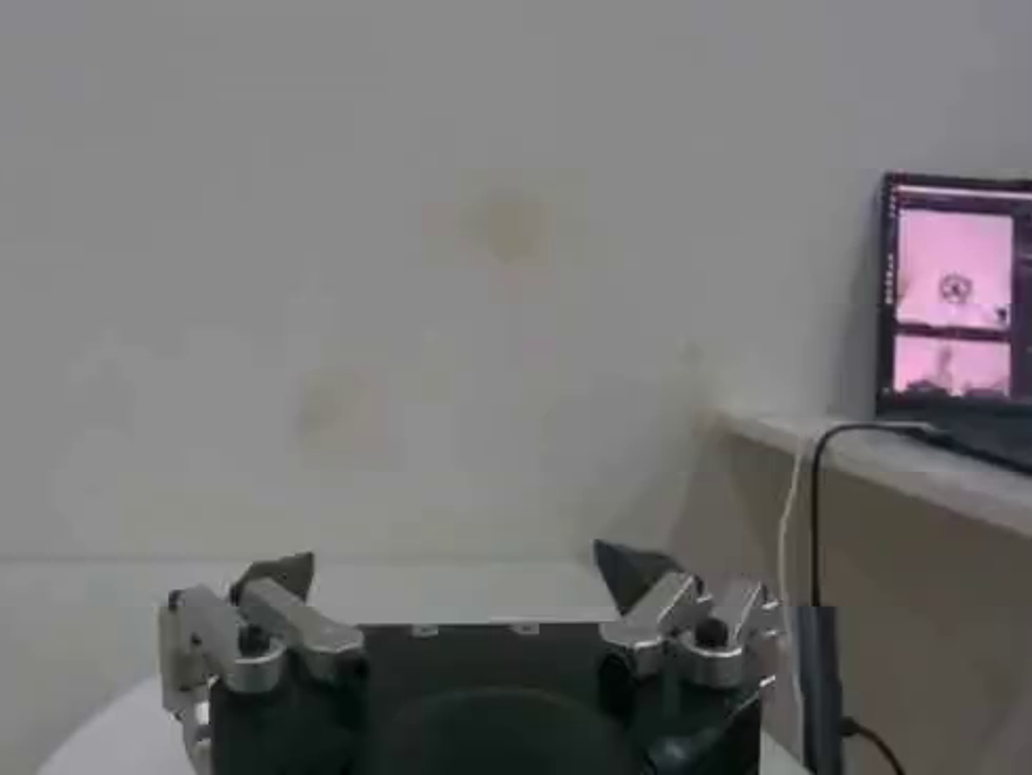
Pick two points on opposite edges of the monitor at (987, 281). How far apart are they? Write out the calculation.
True span ≈ 22.8 cm
Edge pixels: (985, 412), (989, 180)
Span in pixels = √((989 - 985)² + (412 - 180)²) = 232 px
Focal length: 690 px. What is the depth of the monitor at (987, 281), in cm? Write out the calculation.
Depth = focal length × true span / span in pixels = 690 × 22.8 / 232 = 67.8 cm
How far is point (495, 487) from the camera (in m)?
0.656
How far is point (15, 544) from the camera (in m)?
0.590
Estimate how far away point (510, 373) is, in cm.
64.1
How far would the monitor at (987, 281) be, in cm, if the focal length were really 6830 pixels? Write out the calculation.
Depth = focal length × true span / span in pixels = 6830 × 22.8 / 232 = 671.2 cm
